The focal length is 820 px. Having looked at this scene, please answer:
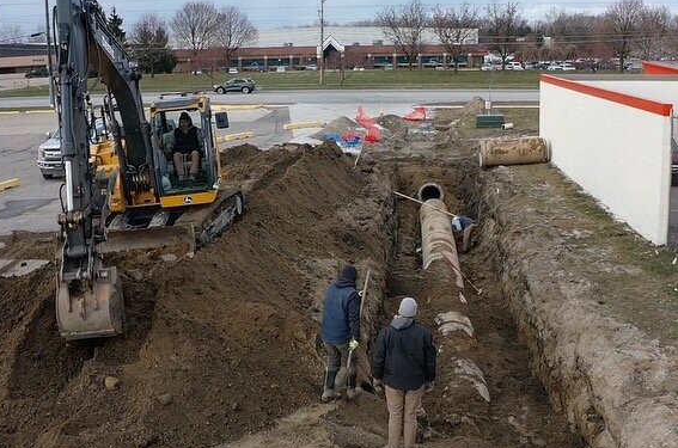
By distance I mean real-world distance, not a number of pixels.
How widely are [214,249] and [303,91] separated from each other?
51947 mm

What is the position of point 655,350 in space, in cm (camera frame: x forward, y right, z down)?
(1039, 408, 163)

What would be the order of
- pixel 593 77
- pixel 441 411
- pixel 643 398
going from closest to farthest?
pixel 643 398, pixel 441 411, pixel 593 77

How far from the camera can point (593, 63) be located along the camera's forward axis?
258ft

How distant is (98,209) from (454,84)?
59.3m

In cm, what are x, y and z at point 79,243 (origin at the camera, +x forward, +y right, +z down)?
(1016, -314, 23)

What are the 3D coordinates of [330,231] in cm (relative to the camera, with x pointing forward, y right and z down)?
(1783, -18, 15)

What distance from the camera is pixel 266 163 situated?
2512cm

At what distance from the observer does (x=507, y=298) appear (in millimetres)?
15911

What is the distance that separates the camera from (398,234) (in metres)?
22.2

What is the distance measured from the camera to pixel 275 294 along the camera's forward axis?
520 inches

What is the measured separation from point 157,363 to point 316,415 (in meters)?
2.11

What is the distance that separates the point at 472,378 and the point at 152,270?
507cm

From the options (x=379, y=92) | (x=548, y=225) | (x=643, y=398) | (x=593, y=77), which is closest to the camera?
(x=643, y=398)

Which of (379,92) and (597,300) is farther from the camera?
(379,92)

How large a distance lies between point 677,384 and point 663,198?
5914mm

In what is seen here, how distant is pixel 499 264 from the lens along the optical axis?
58.2 feet

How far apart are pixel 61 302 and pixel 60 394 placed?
1.12 meters

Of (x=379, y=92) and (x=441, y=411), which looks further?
(x=379, y=92)

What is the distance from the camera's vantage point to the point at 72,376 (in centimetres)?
1094

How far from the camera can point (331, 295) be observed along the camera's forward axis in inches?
389

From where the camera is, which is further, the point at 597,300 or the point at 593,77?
the point at 593,77

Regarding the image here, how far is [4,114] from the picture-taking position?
178ft
